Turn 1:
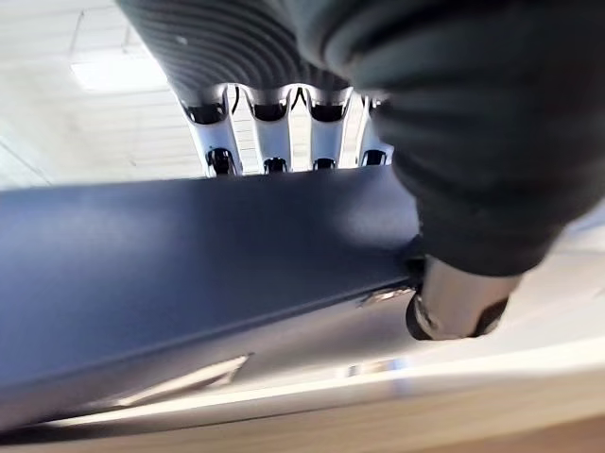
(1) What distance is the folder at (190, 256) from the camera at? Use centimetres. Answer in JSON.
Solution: {"estimate_cm": 9.1}
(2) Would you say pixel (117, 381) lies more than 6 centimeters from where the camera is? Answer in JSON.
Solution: {"estimate": true}
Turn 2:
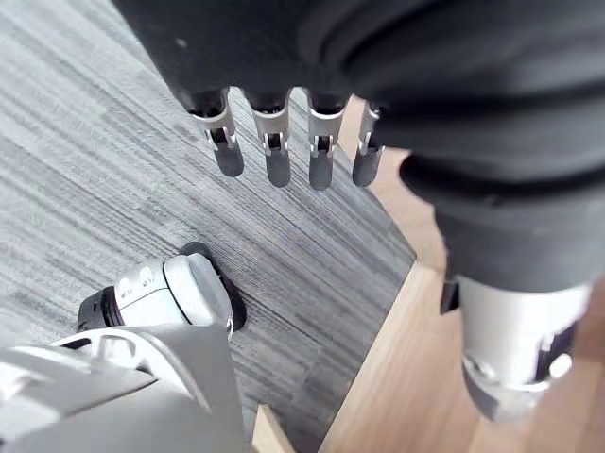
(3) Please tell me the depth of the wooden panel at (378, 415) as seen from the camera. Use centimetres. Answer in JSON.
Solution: {"estimate_cm": 62.6}
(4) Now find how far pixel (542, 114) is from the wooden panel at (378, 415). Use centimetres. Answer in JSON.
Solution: {"estimate_cm": 73.0}
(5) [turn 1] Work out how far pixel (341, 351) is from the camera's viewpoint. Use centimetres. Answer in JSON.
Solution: {"estimate_cm": 12.9}
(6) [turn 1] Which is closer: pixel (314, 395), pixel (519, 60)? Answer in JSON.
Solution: {"estimate": "pixel (519, 60)"}
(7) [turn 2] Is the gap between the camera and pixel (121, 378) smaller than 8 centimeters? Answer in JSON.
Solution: {"estimate": false}
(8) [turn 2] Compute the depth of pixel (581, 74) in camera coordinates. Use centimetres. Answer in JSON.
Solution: {"estimate_cm": 3.3}
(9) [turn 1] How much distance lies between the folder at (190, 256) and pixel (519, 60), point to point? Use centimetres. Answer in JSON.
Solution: {"estimate_cm": 9.0}
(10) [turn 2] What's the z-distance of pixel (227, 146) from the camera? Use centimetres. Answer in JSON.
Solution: {"estimate_cm": 14.9}
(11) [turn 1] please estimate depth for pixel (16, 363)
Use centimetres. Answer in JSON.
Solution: {"estimate_cm": 7.5}
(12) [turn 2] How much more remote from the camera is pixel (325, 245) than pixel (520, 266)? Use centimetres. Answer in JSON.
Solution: {"estimate_cm": 63.1}
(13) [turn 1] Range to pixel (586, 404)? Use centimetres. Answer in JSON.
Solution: {"estimate_cm": 9.5}
